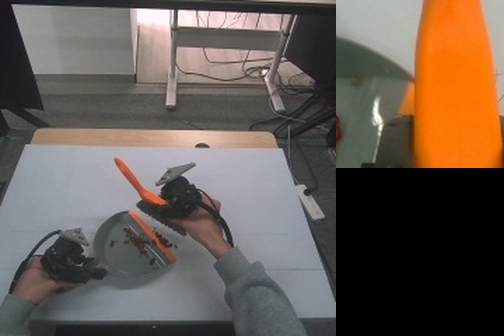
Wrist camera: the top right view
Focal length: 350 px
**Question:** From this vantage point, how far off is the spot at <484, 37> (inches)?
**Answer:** Roughly 4.3 inches

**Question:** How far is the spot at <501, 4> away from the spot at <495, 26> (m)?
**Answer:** Roughly 0.020 meters

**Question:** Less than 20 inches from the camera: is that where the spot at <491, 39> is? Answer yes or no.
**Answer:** Yes

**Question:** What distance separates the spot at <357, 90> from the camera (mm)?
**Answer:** Roughly 209 millimeters

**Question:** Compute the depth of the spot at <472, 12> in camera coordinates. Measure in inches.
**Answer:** Roughly 4.4 inches

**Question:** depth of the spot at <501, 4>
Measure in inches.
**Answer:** Roughly 9.6 inches

